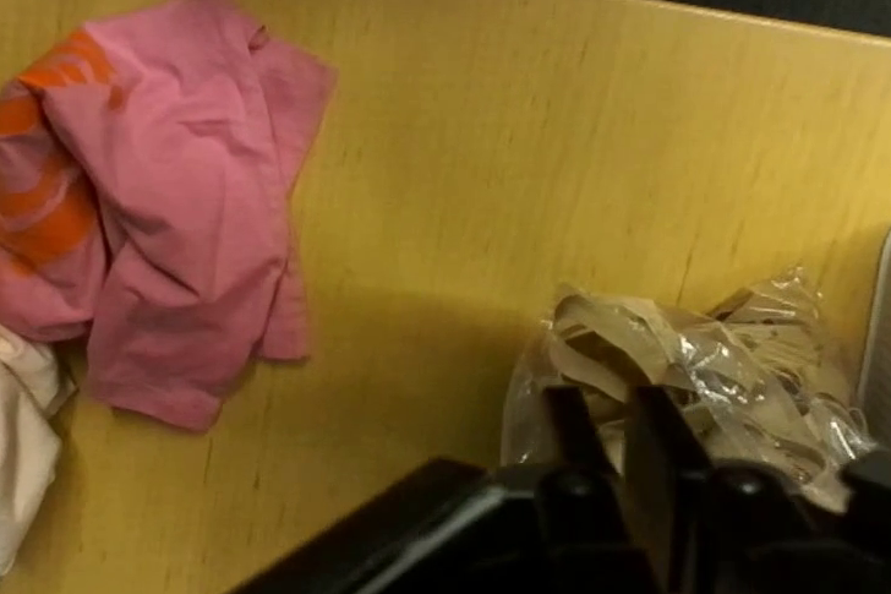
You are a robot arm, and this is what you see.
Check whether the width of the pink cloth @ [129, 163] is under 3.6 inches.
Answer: No
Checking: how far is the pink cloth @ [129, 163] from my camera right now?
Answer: Around 16.6 inches
